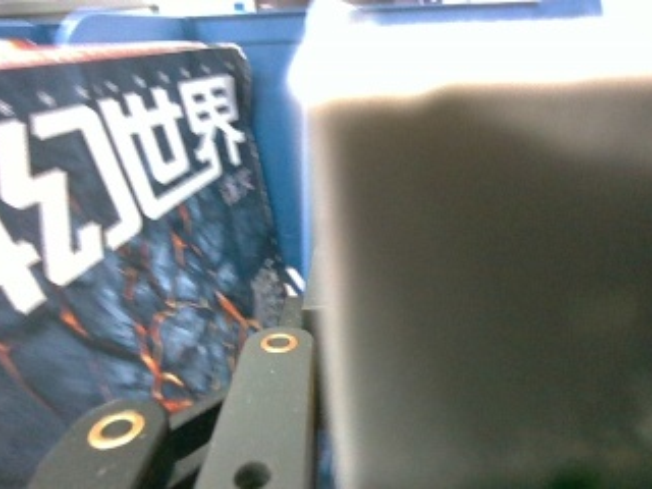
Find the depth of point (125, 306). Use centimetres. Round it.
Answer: Approximately 14 cm
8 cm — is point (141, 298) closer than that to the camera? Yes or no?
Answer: No
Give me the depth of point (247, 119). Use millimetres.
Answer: Approximately 223 mm
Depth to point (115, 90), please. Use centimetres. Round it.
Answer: Approximately 14 cm
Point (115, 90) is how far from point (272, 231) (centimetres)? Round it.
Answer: Approximately 12 cm
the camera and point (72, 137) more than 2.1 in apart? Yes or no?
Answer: Yes
